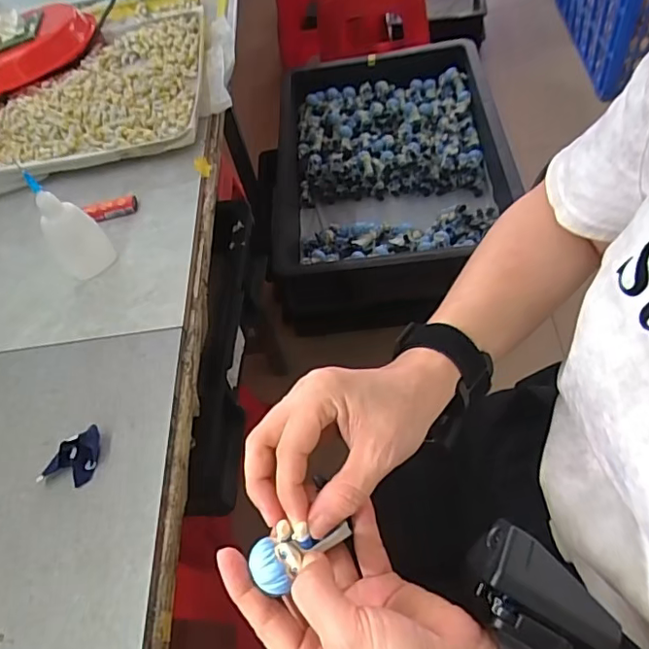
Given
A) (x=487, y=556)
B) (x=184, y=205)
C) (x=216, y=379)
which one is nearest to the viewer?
(x=487, y=556)

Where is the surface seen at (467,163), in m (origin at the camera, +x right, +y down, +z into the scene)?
(0.265, -0.298, 1.012)

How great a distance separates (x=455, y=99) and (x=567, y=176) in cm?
81.8

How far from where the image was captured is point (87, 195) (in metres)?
0.534

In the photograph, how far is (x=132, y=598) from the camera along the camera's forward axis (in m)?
0.322

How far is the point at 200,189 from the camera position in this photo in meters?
0.523

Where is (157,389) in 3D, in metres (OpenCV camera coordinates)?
(-0.124, 0.048, 0.403)

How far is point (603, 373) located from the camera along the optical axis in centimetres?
28.9

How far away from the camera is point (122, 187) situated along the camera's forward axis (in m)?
0.533

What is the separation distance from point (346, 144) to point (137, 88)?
0.555m

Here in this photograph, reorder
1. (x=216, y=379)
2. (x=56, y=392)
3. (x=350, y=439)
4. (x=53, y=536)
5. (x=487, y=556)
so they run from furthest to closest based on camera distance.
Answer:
(x=216, y=379) → (x=56, y=392) → (x=53, y=536) → (x=350, y=439) → (x=487, y=556)

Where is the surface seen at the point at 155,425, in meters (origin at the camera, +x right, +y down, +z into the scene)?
(-0.120, 0.072, 0.387)

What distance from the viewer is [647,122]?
0.962 ft

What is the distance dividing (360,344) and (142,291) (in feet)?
2.932

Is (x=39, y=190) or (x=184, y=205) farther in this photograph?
(x=184, y=205)

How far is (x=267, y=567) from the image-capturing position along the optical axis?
0.273 meters

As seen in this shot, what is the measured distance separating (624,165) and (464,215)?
633 millimetres

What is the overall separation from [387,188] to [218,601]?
75.2cm

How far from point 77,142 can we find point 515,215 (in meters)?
0.434

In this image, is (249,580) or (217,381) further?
(217,381)

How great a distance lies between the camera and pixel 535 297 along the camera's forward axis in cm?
37.0

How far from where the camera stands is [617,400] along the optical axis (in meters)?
0.280

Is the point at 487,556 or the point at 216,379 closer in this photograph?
the point at 487,556
